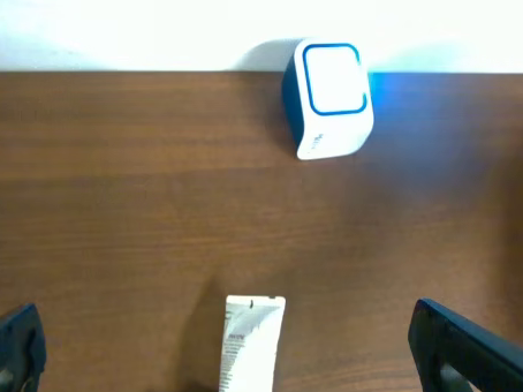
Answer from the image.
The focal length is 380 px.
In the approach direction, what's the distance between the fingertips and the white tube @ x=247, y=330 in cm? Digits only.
18
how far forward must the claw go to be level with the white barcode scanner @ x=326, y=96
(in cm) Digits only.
38
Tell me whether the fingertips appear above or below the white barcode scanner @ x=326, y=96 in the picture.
below
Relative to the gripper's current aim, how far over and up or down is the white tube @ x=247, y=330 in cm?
right: 2, then down: 19
